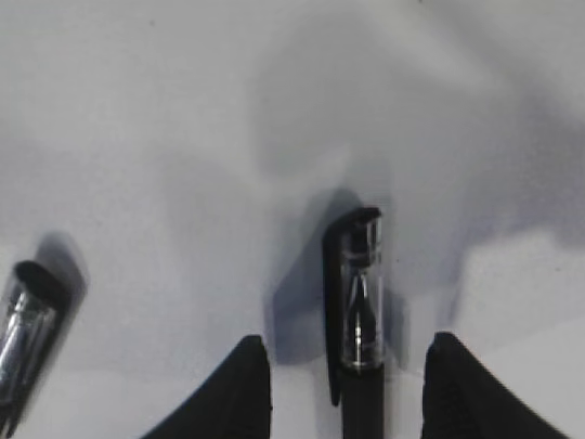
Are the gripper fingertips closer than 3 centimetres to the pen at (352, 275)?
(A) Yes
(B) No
A
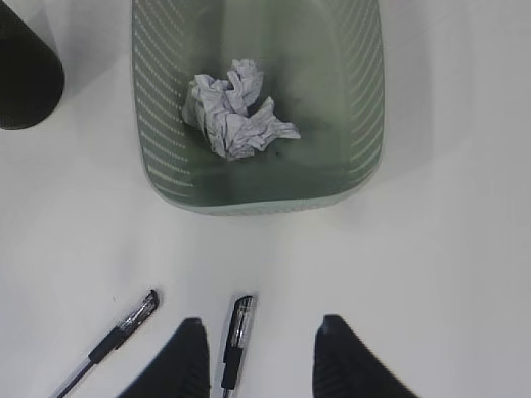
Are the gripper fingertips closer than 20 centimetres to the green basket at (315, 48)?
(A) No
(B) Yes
A
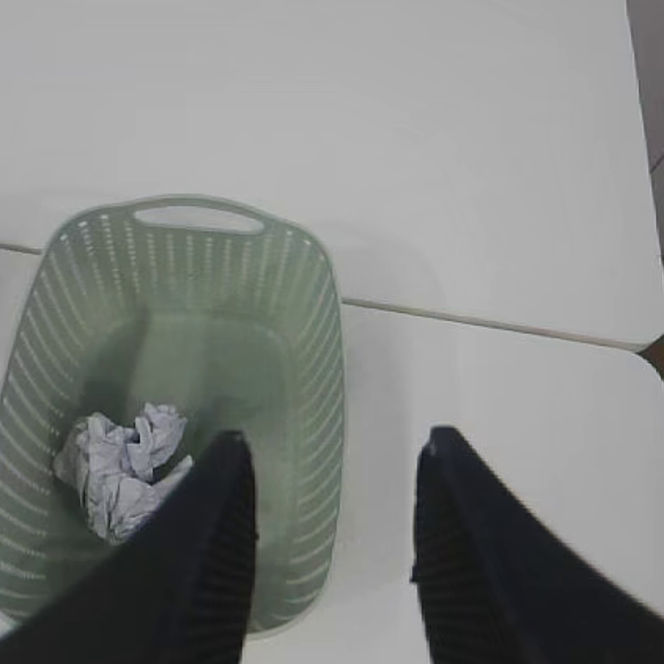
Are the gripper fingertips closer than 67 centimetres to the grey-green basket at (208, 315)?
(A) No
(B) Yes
B
